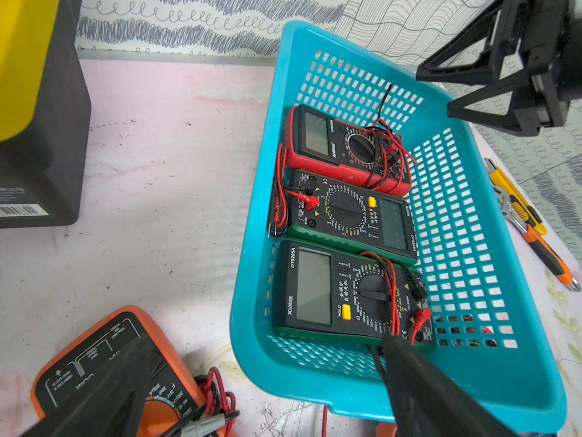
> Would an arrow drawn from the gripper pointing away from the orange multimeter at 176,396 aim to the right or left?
right
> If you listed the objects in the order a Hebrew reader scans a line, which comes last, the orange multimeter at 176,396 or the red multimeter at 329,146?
the orange multimeter
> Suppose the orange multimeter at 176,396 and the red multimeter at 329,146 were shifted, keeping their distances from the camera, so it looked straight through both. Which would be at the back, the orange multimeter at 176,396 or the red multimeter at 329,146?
the red multimeter
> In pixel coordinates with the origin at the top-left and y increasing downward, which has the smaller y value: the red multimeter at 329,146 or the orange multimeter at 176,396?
the red multimeter
